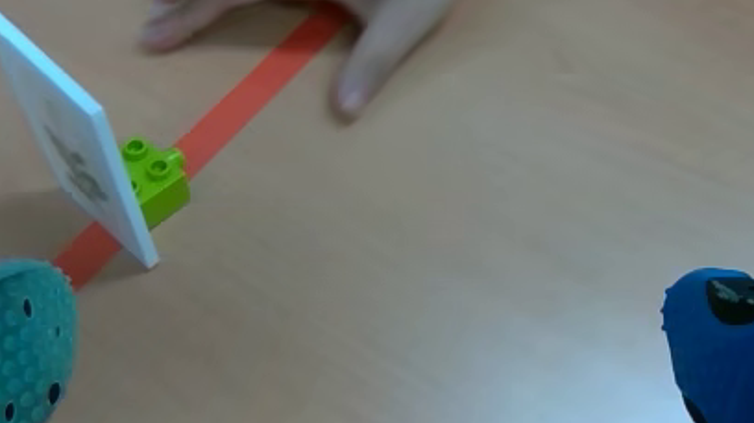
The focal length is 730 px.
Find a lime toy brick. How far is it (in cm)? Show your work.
Position in the image: (152, 178)
Edges: (148, 143), (172, 215)
Apparent span = √((172 - 148)² + (215 - 143)²) = 76 px
Physical span ≈ 3.4 cm
Depth = focal length · physical span / apparent span = 730 · 3.4 / 76 = 32.7 cm
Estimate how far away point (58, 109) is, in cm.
26.0
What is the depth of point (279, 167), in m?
0.355
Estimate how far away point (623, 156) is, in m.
0.381
